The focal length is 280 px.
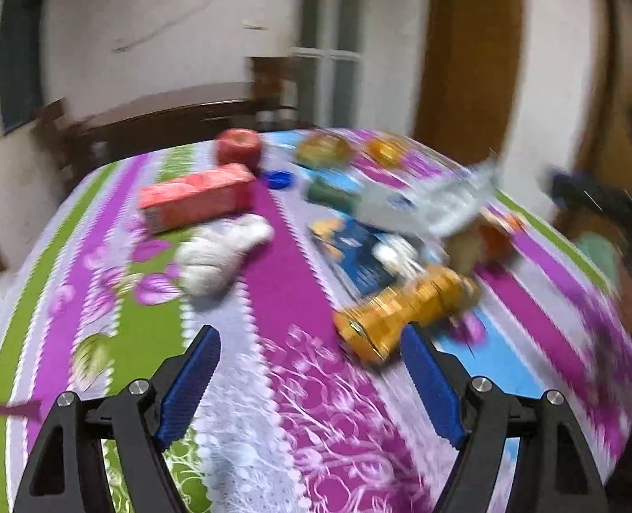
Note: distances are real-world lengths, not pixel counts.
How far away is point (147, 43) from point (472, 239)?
8.082 feet

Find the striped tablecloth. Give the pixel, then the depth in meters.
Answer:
(291, 414), 0.149 meters

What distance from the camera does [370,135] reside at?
66.5cm

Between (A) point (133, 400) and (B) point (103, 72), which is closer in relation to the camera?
(A) point (133, 400)

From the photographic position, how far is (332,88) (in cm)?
232.7

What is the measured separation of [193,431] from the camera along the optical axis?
0.133 metres

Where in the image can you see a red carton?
[196,198]

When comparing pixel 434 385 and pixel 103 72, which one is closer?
pixel 434 385

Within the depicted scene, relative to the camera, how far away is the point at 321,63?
7.004 ft

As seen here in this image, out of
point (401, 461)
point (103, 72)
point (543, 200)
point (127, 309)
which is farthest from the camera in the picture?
point (103, 72)

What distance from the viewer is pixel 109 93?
1.513m

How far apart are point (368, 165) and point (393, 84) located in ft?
7.456

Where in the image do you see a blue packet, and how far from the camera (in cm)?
[360,248], 25.6 cm

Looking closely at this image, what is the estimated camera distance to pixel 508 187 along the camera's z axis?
1402 mm

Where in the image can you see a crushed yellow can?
(401,313)

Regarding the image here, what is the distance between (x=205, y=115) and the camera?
1046 millimetres

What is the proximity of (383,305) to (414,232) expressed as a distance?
71mm

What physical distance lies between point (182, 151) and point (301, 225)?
39.4cm

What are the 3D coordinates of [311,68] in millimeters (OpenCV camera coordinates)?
(-32, -1679, 2134)

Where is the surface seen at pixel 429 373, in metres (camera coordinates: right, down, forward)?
(0.038, 0.039, 0.083)

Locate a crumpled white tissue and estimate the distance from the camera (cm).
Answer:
(217, 253), 21.0 cm

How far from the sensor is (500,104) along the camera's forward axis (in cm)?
144.0
